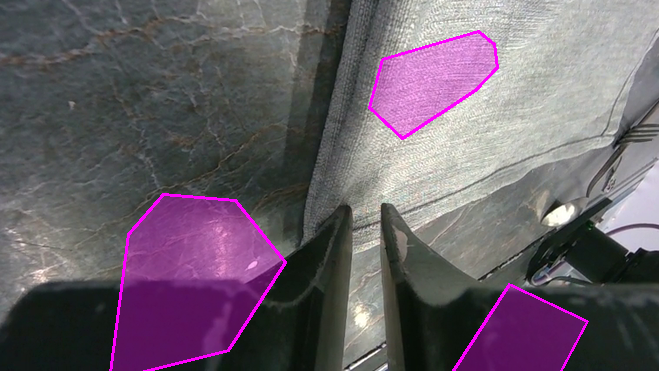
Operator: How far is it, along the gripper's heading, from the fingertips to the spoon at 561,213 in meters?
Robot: Around 0.120 metres to go.
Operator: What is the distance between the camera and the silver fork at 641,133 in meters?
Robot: 0.410 metres.
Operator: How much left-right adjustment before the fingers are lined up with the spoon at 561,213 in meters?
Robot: 0.199 metres right, roughly.
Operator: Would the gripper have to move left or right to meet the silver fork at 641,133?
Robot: Right for the silver fork at 641,133.
